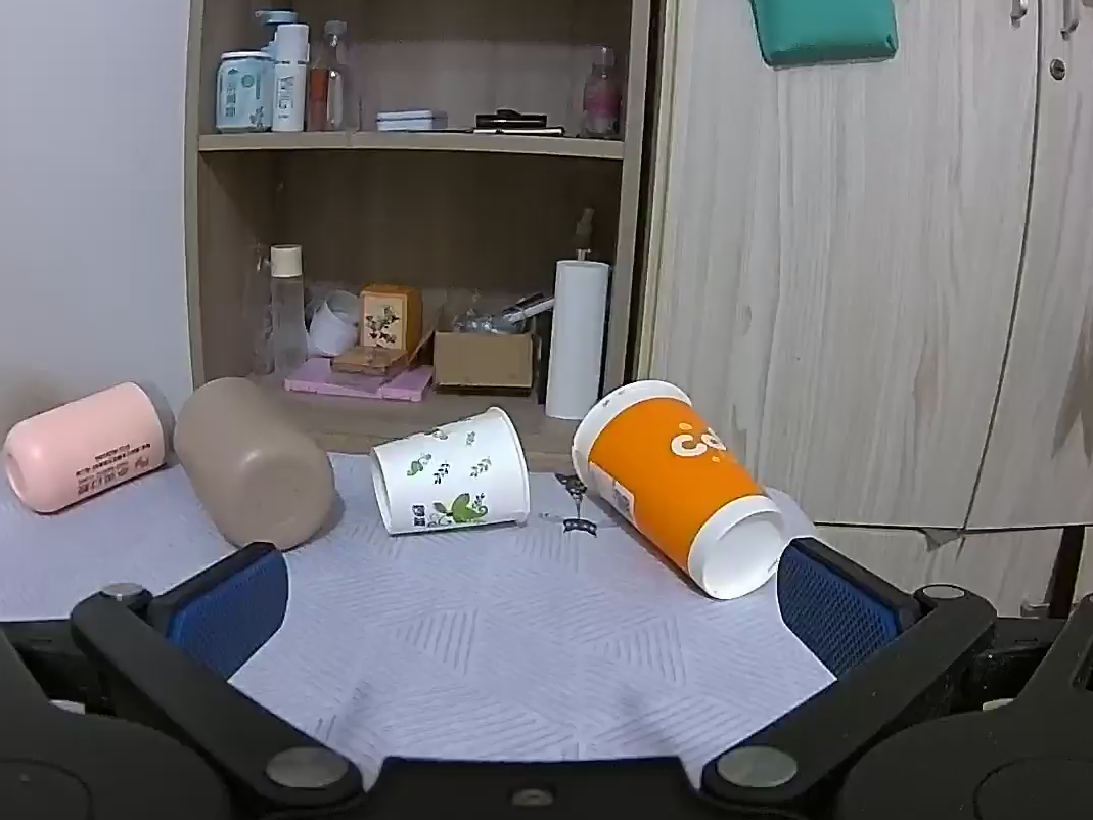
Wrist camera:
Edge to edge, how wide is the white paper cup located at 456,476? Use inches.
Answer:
Close to 2.3 in.
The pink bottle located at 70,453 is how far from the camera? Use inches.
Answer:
It's roughly 15.9 in from the lens.
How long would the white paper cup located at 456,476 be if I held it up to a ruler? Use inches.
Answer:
close to 3.4 in
